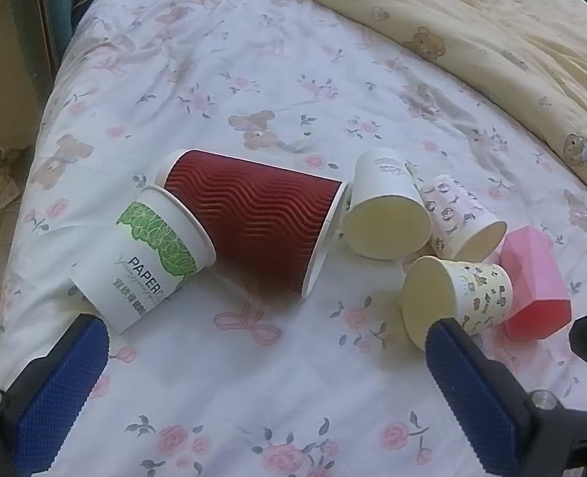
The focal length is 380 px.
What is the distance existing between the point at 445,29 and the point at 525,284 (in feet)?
1.400

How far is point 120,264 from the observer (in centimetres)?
20.4

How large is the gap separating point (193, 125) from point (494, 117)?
0.418 metres

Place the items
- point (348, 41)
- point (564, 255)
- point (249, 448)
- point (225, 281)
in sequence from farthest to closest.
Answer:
point (348, 41) > point (564, 255) > point (225, 281) > point (249, 448)

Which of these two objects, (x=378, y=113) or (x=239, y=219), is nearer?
(x=239, y=219)

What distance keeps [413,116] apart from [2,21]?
0.749 metres

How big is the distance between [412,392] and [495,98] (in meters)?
0.455

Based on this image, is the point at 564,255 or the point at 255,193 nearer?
the point at 255,193

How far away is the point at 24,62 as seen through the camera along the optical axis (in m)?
0.413

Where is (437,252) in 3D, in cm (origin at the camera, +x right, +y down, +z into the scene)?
(12.4, 1.3, 30.6)

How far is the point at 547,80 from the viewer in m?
0.484

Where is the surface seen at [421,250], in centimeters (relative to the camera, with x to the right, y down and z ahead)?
(11.4, 1.2, 32.2)

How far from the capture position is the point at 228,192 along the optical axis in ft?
0.795

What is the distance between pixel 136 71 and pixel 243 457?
0.413 m

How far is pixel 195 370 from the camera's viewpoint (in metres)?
0.229

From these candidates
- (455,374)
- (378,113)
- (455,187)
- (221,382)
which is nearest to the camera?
(455,374)

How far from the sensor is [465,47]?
0.482 meters

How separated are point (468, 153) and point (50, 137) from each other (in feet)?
1.569

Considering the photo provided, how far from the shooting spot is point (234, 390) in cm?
22.8

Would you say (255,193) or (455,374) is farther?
(255,193)

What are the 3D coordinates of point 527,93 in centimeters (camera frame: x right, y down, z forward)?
(35.0, -20.4, 44.5)

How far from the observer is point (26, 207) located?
0.262 metres

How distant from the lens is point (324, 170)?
14.33 inches
